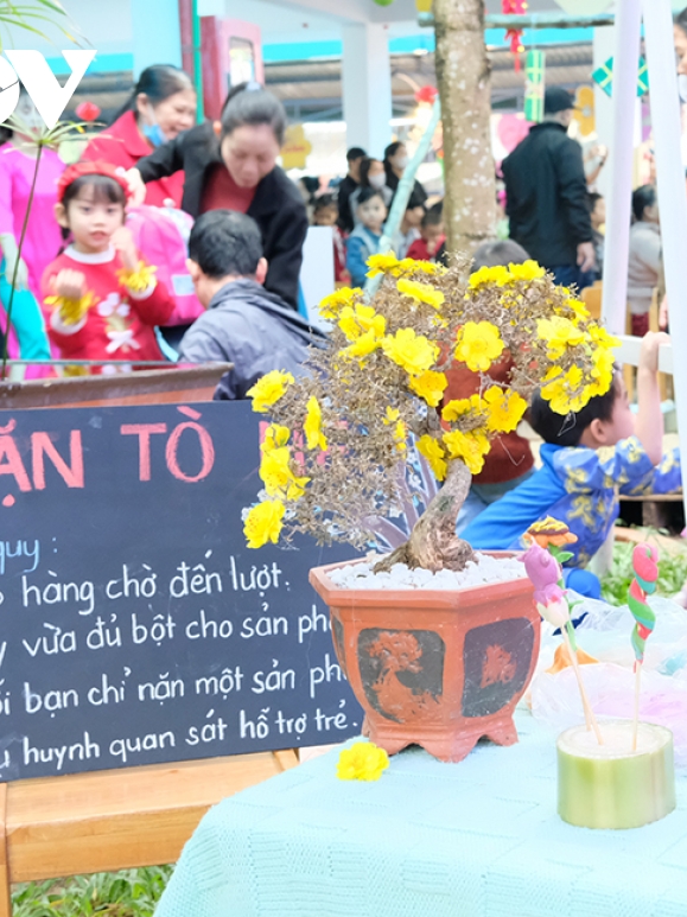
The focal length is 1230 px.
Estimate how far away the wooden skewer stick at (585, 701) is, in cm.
92.9
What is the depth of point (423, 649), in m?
1.058
